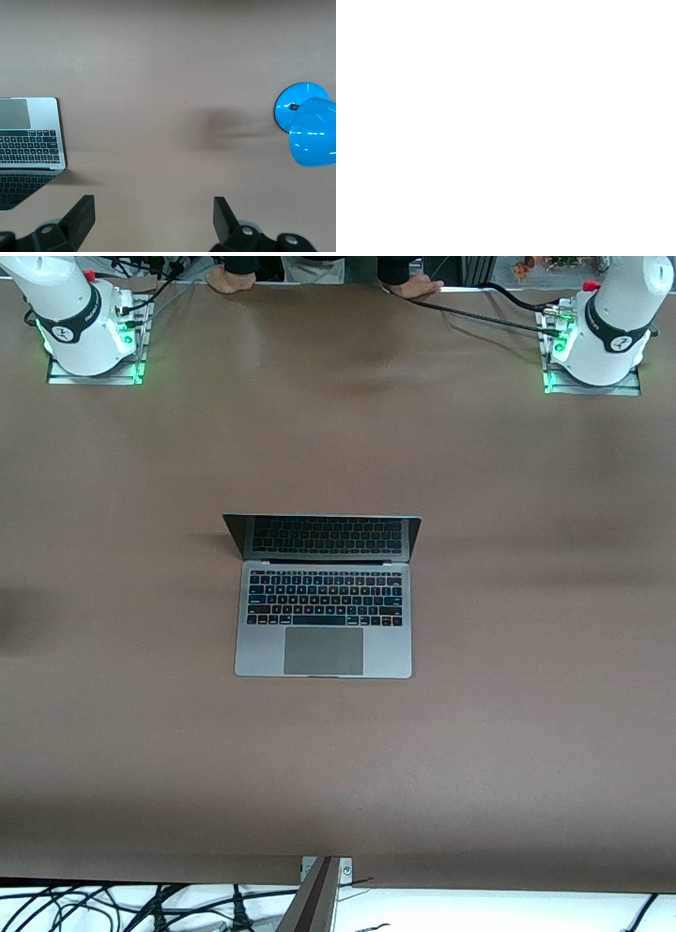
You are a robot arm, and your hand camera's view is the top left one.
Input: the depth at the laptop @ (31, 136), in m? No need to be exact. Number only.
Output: 0.58
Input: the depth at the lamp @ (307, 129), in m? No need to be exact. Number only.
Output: 0.31
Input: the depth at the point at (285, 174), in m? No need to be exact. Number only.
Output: 0.59
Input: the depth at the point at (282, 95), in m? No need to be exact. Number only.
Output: 0.53
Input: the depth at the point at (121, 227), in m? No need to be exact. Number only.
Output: 0.64
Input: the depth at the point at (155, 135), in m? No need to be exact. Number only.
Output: 0.57
